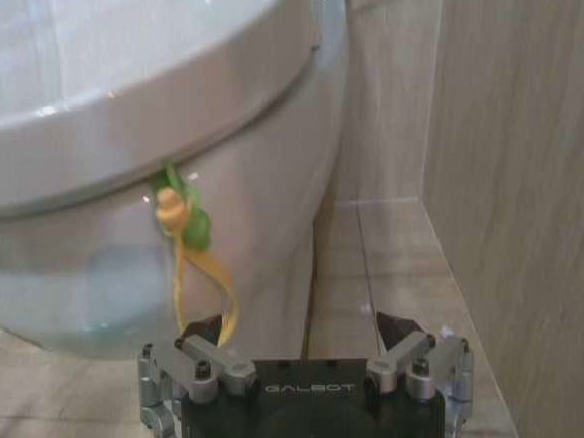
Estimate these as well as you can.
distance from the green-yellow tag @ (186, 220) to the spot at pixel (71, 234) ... 7 cm.
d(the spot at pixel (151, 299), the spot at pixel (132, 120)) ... 9 cm.
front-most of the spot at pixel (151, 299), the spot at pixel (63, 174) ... The spot at pixel (63, 174).
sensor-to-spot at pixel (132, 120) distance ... 17 cm.
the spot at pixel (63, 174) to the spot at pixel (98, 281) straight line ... 6 cm.
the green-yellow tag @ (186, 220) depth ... 20 cm.
